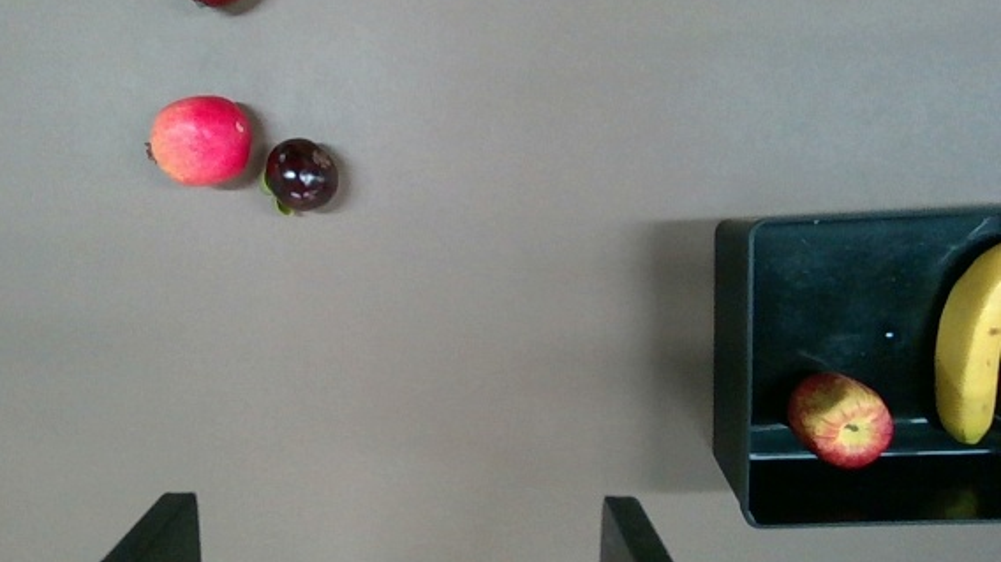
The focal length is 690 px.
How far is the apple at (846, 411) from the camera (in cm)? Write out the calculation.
Physical size: about 6.6 cm
Edge pixels: (813, 450), (867, 388)
Size in the image = sqrt((867 - 813)^2 + (450 - 388)^2) = 82 px
Distance = focal length * physical size / size in the image = 690 * 6.6 / 82 = 55.5 cm
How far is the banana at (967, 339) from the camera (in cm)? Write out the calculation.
Physical size: about 14.6 cm
Edge pixels: (967, 270), (967, 443)
Size in the image = 443 - 270 = 173 px
Distance = focal length * physical size / size in the image = 690 * 14.6 / 173 = 58.2 cm
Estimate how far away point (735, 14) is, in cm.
56.4
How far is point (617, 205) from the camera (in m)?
0.594
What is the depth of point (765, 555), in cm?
63.8
